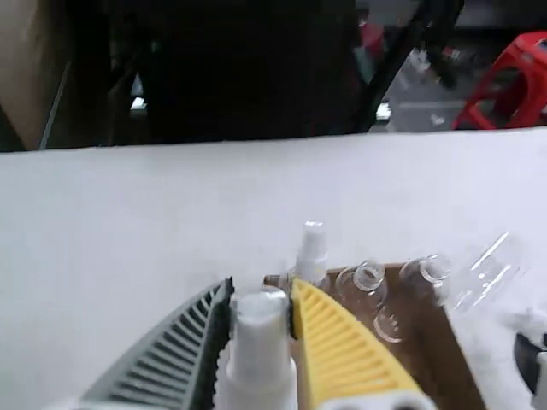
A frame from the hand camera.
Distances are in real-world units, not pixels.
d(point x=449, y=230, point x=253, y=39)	38 cm
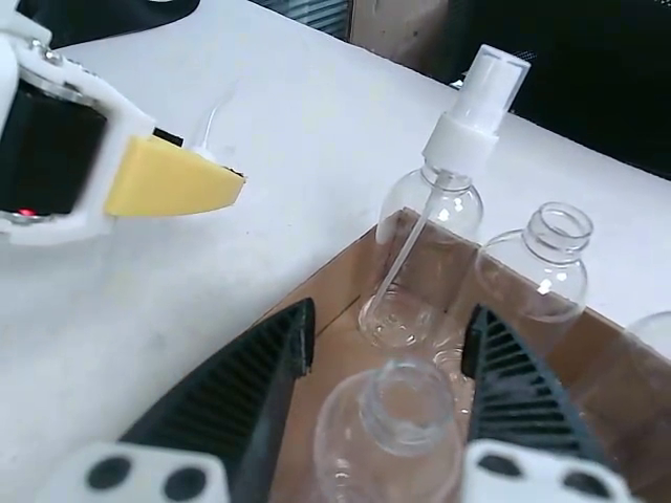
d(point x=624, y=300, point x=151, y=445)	32 cm
